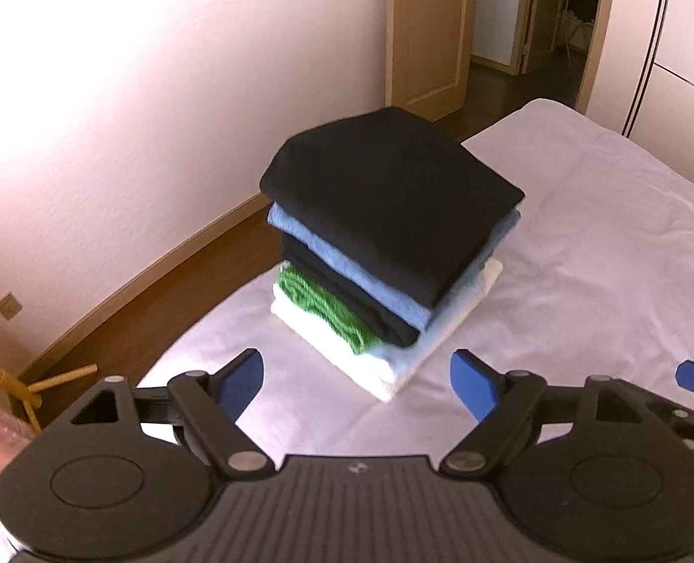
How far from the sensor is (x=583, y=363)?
46.6 centimetres

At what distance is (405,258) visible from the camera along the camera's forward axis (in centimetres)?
32.7

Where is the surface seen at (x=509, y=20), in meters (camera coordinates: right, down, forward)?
(1.453, -2.352, 2.470)

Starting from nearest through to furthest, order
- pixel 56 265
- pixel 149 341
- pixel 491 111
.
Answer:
pixel 56 265
pixel 149 341
pixel 491 111

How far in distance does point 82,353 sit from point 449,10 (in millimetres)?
2471

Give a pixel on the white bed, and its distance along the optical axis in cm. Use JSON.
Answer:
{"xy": [616, 266], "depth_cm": 55.6}

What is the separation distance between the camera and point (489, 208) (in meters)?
0.377

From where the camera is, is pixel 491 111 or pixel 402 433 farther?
pixel 491 111

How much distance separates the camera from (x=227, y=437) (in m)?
0.069

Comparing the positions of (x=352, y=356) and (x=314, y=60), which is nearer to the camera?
(x=352, y=356)

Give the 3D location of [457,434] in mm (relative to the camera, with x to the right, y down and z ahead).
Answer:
(140, 199, 432)

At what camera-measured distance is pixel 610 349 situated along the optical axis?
1.536 feet

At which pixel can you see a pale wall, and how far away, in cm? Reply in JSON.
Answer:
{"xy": [117, 146], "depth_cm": 97.2}

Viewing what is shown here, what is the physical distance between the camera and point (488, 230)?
0.355m

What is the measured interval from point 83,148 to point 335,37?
3.688 feet

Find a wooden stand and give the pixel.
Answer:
[33,390]

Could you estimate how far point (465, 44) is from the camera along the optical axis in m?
1.904

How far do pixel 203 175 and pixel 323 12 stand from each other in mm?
845

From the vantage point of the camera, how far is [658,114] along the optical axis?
129.1cm

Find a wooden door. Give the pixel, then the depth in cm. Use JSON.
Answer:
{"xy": [427, 27], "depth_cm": 158.4}

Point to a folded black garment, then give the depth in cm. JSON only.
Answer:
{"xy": [392, 196], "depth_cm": 37.5}

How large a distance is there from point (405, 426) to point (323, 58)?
1.510 meters
